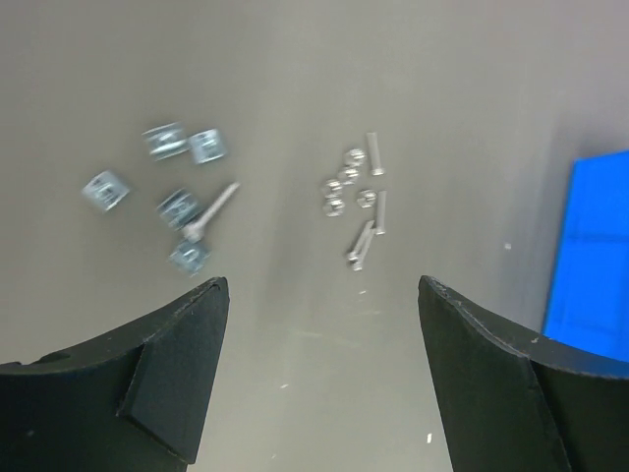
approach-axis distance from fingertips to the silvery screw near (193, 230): 86 mm
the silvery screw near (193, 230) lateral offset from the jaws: left 86 mm
